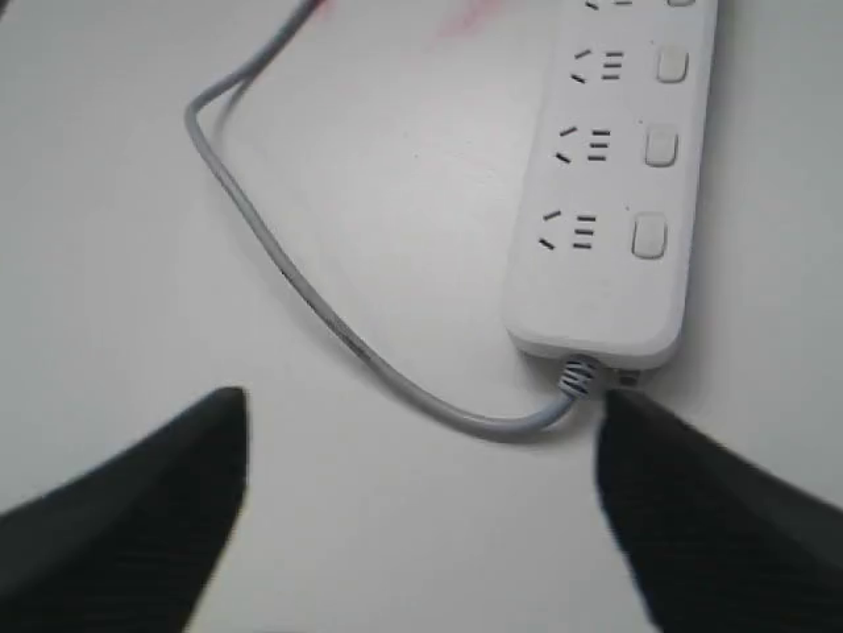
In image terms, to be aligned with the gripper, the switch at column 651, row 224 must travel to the left.
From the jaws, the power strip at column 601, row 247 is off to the right as seen in the photo.
